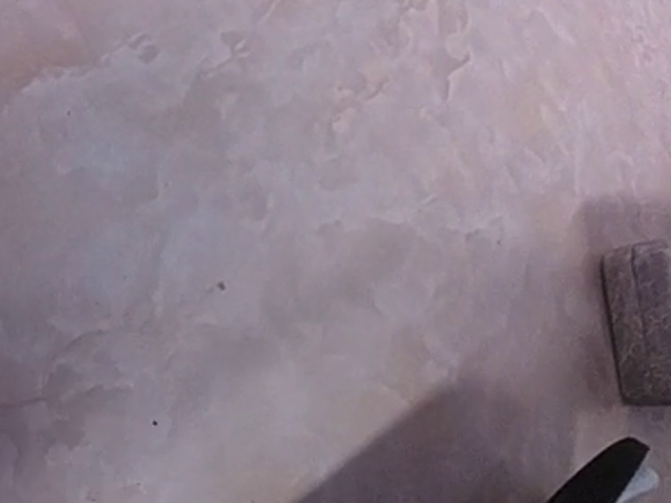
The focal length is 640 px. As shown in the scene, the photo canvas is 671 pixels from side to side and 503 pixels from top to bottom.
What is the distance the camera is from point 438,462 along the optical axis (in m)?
0.184

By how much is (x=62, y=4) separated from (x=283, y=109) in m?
0.070

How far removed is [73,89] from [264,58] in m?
0.059

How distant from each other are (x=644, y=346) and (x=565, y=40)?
0.146 m

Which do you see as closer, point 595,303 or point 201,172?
point 201,172

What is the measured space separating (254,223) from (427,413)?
7.6cm

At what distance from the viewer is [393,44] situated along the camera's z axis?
0.215 m

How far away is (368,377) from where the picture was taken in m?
0.178

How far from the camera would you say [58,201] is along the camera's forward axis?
142 millimetres

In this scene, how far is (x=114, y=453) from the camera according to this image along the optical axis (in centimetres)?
13.6

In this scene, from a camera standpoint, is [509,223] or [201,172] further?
[509,223]

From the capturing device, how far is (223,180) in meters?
0.167

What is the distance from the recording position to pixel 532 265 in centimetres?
22.7

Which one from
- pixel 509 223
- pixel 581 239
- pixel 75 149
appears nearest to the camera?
pixel 75 149

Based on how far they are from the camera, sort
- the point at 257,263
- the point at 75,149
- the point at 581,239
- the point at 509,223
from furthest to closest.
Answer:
1. the point at 581,239
2. the point at 509,223
3. the point at 257,263
4. the point at 75,149

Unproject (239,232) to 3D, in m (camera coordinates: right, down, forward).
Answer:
(-0.025, -0.005, 0.166)

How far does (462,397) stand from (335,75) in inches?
4.27

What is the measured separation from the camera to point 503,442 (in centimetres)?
20.0

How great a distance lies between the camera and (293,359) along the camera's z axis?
16.6cm

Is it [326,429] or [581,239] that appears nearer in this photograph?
[326,429]

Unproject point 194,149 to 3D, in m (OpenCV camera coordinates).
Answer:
(-0.037, -0.027, 0.165)

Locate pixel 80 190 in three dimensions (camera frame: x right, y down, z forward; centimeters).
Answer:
(-6.1, -1.5, 14.6)

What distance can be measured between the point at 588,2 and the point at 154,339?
0.284 m
